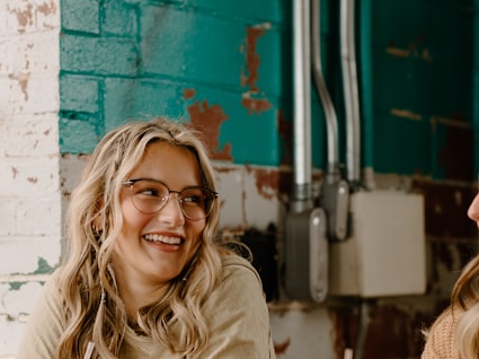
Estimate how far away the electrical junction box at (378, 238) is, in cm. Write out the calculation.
Opposite edges: (378, 190), (378, 298)
Real size ≈ 28.3 cm
Size in pixels = 298 - 190 = 108 px
Focal length ≈ 1210 px
Depth = focal length * real size / size in pixels = 1210 * 28.3 / 108 = 317.1 cm
